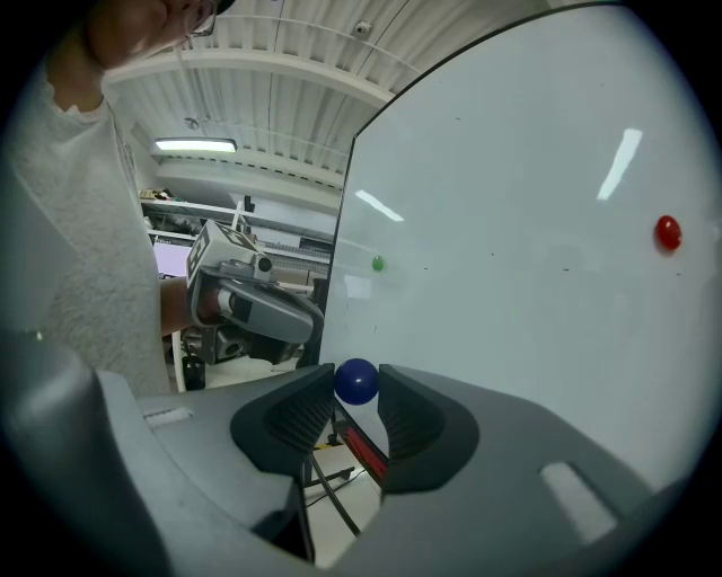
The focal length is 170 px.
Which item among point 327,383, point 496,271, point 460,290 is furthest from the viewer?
point 460,290

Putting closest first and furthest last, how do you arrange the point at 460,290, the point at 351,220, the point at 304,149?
the point at 460,290 → the point at 351,220 → the point at 304,149

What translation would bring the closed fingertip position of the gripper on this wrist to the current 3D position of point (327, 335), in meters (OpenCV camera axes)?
(-0.091, 0.097, 0.384)

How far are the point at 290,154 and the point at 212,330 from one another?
281.5 centimetres

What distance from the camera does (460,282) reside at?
0.660 feet

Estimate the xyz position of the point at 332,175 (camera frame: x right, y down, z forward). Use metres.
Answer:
(-0.448, -1.733, 2.403)

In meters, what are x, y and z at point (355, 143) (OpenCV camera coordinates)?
(-0.018, -0.528, 0.530)

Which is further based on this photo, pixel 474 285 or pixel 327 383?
pixel 474 285

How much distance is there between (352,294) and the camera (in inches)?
16.02

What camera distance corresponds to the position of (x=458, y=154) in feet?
0.695

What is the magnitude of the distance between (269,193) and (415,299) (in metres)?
3.122

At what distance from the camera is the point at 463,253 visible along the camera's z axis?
0.665 feet

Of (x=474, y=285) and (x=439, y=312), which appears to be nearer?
(x=474, y=285)

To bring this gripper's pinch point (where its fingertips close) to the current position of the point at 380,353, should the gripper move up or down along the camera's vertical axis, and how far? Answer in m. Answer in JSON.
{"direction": "down", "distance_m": 0.074}

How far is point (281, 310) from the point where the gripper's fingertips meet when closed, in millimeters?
67

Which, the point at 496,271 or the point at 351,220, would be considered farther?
the point at 351,220

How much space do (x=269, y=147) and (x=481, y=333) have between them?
293.9 centimetres

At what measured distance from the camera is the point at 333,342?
0.456 metres

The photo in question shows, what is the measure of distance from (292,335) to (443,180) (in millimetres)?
300

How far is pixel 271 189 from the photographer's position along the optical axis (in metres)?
2.407

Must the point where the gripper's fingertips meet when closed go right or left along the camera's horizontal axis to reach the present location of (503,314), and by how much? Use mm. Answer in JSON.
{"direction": "right", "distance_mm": 164}

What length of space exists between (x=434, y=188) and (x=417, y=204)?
4.0 cm

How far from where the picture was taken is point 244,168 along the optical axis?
7.039ft

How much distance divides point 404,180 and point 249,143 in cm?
277.6

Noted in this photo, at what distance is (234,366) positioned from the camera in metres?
1.632

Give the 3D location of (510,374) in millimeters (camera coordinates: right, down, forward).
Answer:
(159, 96, 134)

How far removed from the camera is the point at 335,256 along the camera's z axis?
517mm
